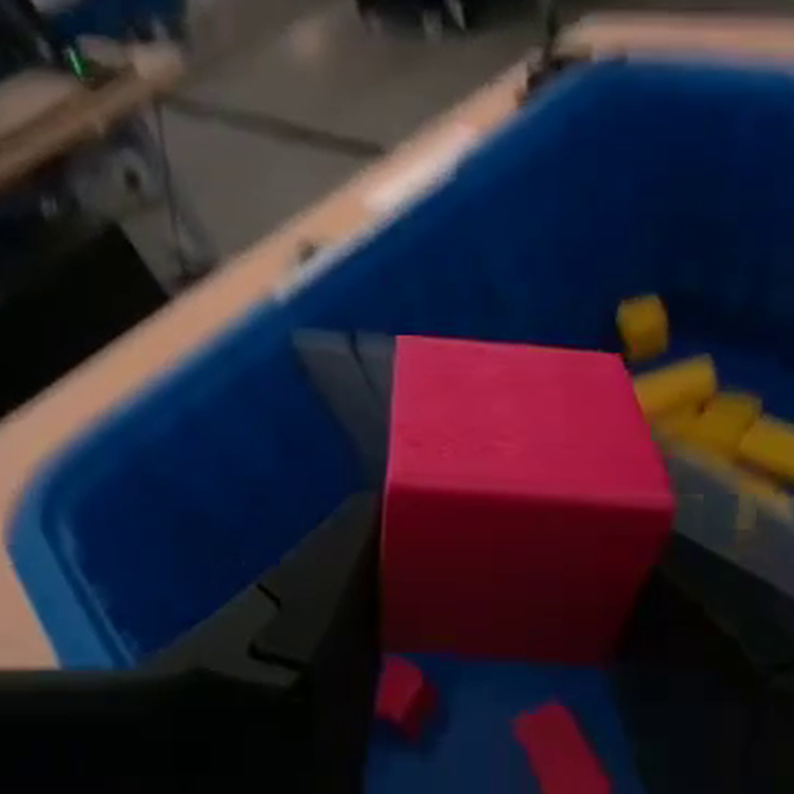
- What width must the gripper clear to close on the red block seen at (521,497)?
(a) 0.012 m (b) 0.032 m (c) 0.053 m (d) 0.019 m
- b
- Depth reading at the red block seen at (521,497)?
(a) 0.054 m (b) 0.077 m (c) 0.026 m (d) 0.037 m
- b
